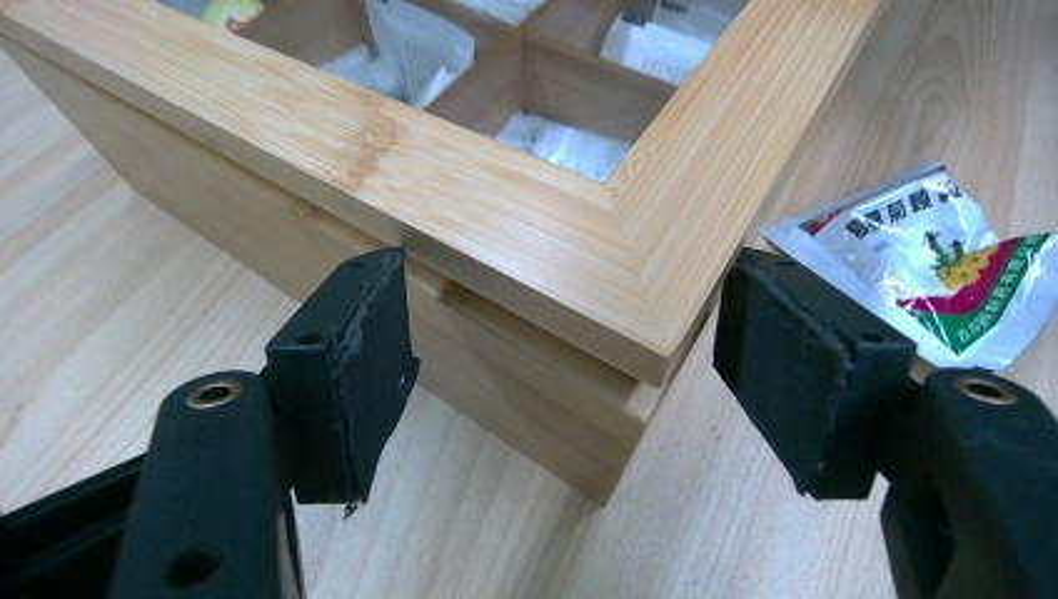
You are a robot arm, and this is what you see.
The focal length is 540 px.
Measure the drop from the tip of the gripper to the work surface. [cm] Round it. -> 7 cm
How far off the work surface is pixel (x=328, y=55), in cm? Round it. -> 6 cm
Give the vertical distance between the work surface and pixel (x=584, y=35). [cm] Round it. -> 6 cm
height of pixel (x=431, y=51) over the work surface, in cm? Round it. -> 6 cm
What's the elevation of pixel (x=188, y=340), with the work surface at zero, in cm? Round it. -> 0 cm
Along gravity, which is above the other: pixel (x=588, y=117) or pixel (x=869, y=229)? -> Pixel (x=588, y=117)
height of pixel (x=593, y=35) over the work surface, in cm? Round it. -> 5 cm
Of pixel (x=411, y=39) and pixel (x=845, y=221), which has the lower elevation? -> Pixel (x=845, y=221)
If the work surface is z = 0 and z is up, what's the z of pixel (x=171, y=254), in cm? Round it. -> 0 cm
